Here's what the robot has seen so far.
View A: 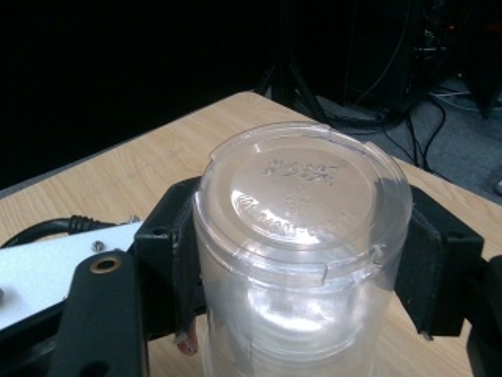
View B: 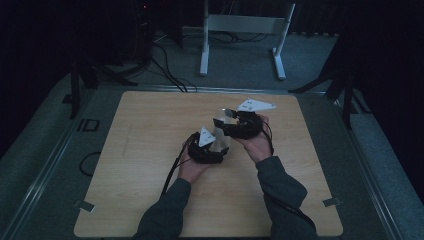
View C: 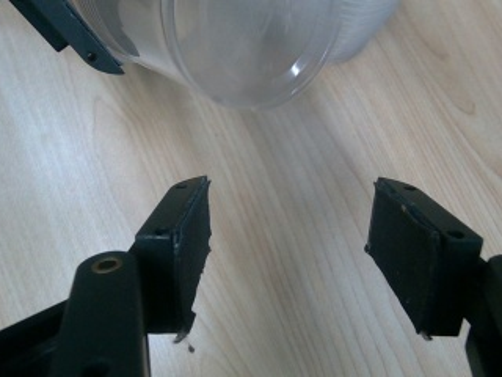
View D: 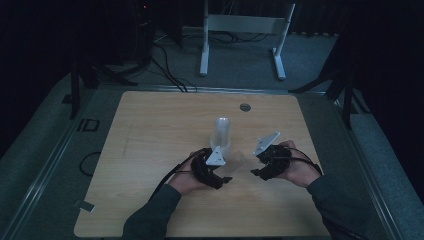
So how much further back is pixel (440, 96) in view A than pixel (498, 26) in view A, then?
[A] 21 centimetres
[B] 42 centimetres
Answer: B
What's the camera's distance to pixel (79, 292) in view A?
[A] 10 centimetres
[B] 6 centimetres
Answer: B
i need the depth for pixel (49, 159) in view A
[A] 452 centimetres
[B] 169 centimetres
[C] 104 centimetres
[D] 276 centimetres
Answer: C
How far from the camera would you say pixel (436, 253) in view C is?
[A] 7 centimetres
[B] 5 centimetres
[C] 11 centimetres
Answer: A
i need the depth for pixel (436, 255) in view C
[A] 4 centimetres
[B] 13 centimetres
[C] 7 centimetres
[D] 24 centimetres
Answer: C
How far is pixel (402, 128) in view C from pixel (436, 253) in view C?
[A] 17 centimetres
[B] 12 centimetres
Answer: A
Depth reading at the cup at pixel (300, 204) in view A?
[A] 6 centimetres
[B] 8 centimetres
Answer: B
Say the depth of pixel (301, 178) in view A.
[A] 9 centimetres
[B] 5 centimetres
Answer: A
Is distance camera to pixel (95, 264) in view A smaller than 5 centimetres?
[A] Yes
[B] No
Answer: B
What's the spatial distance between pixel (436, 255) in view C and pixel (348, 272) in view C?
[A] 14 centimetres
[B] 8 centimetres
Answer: A
